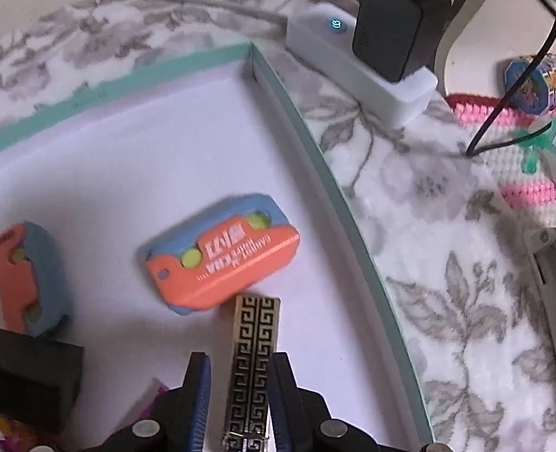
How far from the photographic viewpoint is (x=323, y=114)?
0.733 ft

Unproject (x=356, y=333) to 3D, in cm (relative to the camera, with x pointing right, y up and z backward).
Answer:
(4.0, -5.2, -16.4)

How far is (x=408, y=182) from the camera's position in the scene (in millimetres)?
206

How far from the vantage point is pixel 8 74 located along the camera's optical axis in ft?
0.795

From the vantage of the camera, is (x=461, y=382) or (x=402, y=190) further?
(x=402, y=190)

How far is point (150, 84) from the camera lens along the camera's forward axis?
207 millimetres

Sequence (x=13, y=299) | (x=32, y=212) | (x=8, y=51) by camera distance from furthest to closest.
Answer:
1. (x=8, y=51)
2. (x=32, y=212)
3. (x=13, y=299)

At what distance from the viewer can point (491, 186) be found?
0.696 ft

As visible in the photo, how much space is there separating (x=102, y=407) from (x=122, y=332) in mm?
41

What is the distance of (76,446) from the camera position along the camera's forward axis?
0.129 m

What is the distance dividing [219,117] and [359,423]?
0.194 metres

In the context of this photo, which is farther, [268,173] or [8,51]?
[8,51]

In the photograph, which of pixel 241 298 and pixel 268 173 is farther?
pixel 268 173

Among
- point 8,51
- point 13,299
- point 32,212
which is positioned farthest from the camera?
point 8,51

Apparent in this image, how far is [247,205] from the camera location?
0.548 ft

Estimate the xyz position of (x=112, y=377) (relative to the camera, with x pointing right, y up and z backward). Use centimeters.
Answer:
(-8.1, -7.4, -14.7)

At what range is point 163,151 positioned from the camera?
7.95 inches

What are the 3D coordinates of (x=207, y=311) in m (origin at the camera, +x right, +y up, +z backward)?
(-0.034, -0.041, -0.164)

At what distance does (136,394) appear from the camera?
14.5 centimetres

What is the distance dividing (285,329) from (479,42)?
0.268 m

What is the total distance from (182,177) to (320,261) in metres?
0.091

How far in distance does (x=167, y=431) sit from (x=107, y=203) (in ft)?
0.493

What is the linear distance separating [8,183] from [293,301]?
0.680ft
